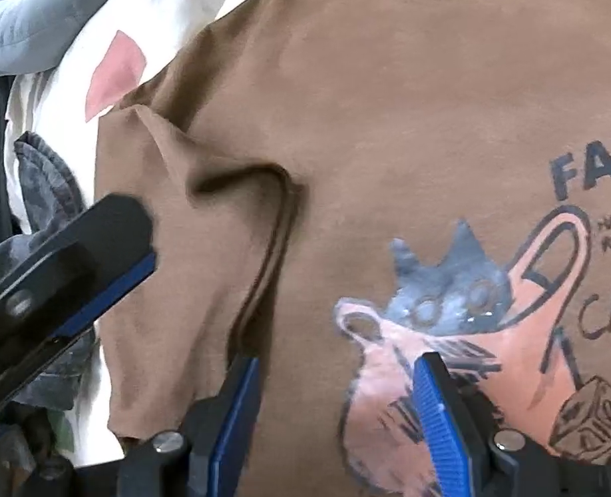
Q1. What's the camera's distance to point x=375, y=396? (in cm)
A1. 13.7 centimetres

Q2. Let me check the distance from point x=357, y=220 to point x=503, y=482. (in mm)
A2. 111 millimetres

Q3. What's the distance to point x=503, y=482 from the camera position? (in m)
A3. 0.064 metres

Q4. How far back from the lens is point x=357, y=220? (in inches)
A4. 6.2 inches

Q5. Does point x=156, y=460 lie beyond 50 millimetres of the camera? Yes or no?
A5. Yes

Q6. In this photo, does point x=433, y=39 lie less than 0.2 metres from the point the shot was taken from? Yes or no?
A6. Yes

